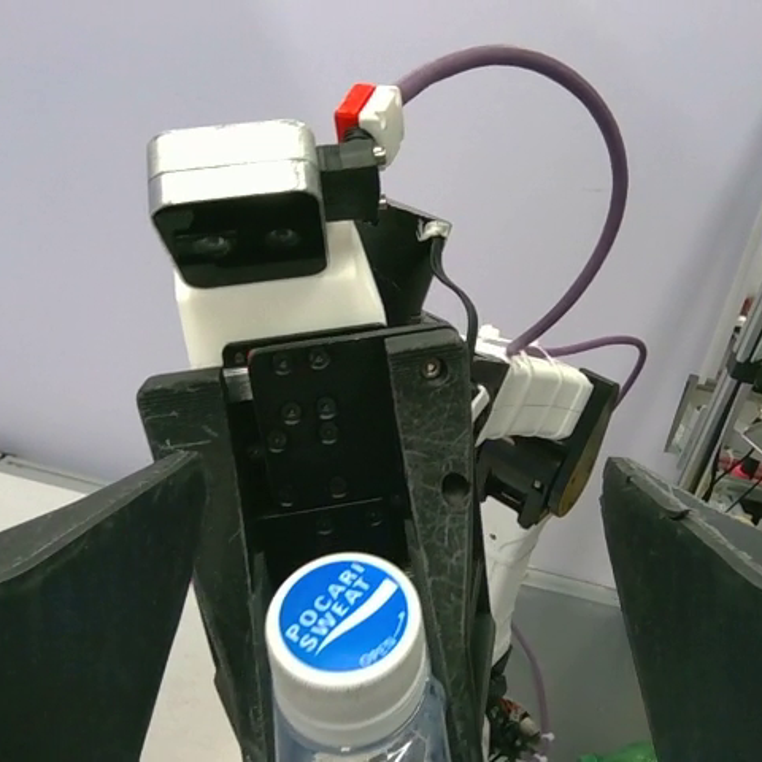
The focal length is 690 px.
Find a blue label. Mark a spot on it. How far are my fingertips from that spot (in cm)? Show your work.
Where the fingertips would meet: pixel (402, 467), depth ~ 14.9 cm
Blue label: pixel (343, 607), depth ~ 12.9 cm
Ahead = object depth - fingertip depth = 12.9 - 14.9 = -2.0 cm
Right of the fingertips ~ -1.0 cm
Down from the fingertips ~ 2.4 cm
Straight-line distance = sqrt(ahead**2 + right**2 + down**2) = sqrt((-2.0)**2 + (-1.0)**2 + 2.4**2) = 3.3 cm
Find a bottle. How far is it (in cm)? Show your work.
Position in the image: (357, 691)
Edge pixels: (272, 667), (427, 654)
Span in pixels = sqrt((427 - 272)**2 + (667 - 654)**2) = 156 px
Actual span ~ 2.8 cm
Depth = focal length * actual span / span in pixels = 690 * 2.8 / 156 = 12.4 cm
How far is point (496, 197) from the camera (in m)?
0.845
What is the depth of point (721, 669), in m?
0.088
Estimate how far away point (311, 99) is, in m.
0.809
